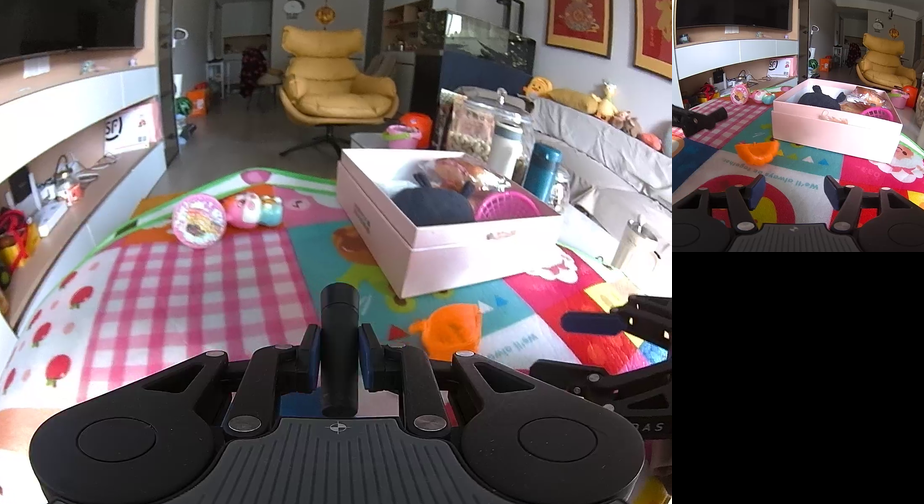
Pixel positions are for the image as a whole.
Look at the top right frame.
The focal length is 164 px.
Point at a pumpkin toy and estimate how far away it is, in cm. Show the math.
Location: (757, 153)
Endpoints: (738, 155), (778, 152)
Apparent size = √((778 − 738)² + (155 − 152)²) = 40 px
True size ≈ 5.5 cm
Depth = focal length × true size ÷ apparent size = 164 × 5.5 ÷ 40 = 22.6 cm
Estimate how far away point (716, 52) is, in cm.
91.3
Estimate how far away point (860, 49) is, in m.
3.452
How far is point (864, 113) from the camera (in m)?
0.262
